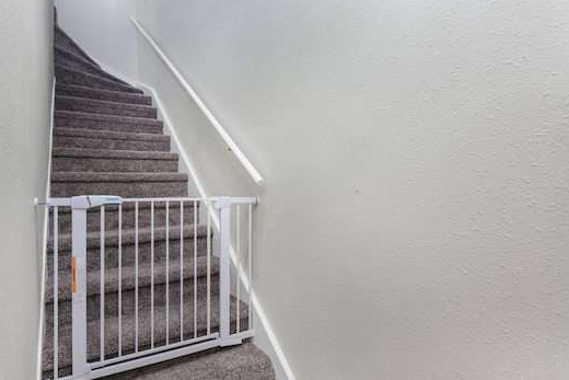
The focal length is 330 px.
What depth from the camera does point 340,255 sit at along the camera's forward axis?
1.24m

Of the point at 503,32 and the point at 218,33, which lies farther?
the point at 218,33

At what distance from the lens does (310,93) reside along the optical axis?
55.0 inches

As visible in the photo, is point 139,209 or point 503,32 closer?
point 503,32

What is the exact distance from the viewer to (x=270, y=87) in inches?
64.2

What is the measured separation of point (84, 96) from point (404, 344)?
3189mm

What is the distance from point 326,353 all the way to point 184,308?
78cm

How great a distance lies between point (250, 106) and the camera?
5.85 ft

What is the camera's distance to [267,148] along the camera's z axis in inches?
64.7

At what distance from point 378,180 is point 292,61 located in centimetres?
71

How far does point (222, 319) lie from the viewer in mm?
1552

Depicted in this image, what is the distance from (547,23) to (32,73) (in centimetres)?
148

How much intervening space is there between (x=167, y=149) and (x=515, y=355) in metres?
2.65

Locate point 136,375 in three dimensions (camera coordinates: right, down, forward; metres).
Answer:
(-0.63, 0.79, 1.34)

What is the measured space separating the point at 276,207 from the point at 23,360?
1.06 metres

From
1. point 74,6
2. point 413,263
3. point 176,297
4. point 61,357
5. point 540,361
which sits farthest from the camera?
point 74,6

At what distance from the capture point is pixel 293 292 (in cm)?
146

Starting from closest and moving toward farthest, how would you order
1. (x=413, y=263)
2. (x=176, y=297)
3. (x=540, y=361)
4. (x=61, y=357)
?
(x=540, y=361), (x=413, y=263), (x=61, y=357), (x=176, y=297)

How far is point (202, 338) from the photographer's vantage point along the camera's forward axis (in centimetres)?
151

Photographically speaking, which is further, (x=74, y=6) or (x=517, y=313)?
(x=74, y=6)

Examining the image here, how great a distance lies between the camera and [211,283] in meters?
1.86

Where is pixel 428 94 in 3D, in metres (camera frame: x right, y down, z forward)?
(0.41, -0.27, 0.99)

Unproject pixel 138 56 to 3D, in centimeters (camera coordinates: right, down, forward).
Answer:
(-173, -157, 386)
